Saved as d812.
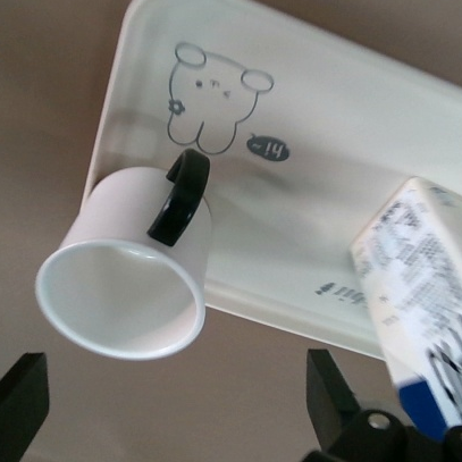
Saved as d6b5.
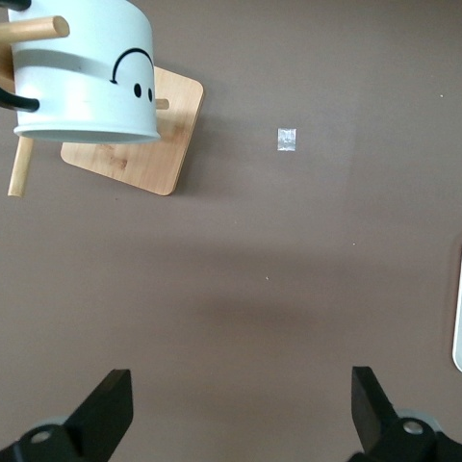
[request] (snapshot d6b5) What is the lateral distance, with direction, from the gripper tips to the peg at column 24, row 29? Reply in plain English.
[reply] For the fingers to line up with the peg at column 24, row 29, the hand should shift 110 mm to the left.
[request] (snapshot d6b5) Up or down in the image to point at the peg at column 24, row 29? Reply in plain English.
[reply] In the wrist camera frame, the gripper points at the peg at column 24, row 29 by going up.
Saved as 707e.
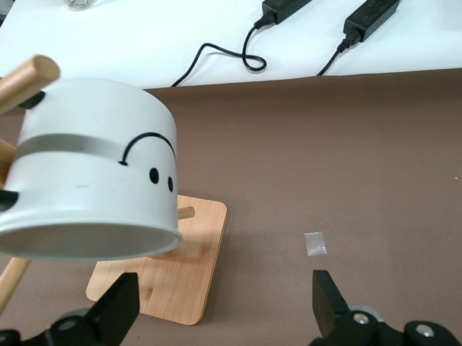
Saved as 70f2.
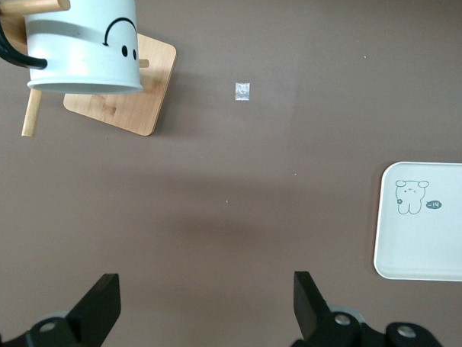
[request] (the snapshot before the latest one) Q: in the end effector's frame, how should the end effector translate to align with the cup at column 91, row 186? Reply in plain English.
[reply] To center the cup at column 91, row 186 on the tool axis, the gripper moves 59 mm to the left and 56 mm up.
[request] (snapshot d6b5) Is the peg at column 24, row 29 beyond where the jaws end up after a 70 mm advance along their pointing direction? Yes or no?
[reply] No
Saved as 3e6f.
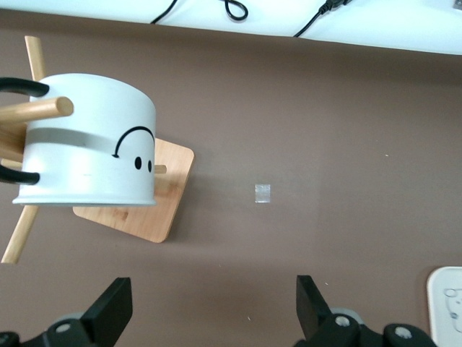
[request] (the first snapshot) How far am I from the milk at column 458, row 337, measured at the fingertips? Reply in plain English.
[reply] The separation between the fingertips and the milk at column 458, row 337 measures 135 mm.
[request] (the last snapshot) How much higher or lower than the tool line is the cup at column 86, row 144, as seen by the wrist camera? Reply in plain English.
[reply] From the hand camera's perspective, the cup at column 86, row 144 is offset from the gripper centerline by 81 mm up.
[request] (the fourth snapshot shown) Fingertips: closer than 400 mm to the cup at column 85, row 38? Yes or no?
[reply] Yes
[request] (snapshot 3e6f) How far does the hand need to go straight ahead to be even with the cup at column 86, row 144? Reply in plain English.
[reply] The approach-axis offset between the TCP and the cup at column 86, row 144 is 18 mm.
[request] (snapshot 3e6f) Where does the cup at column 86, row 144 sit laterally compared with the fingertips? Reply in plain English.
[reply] To be in line with the cup at column 86, row 144, the fingertips should slide 82 mm to the left.
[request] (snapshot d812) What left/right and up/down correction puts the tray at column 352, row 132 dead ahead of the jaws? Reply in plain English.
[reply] To line the gripper up with the tray at column 352, row 132, it should move 98 mm to the right and 91 mm up.
